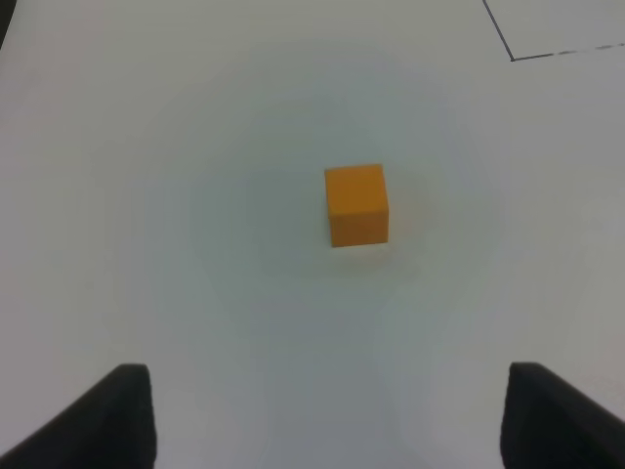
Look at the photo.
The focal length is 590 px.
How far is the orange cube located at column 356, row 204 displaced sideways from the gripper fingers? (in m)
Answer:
That's 0.023 m to the right.
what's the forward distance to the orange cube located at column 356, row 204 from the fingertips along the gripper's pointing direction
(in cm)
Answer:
Still 25.8 cm.
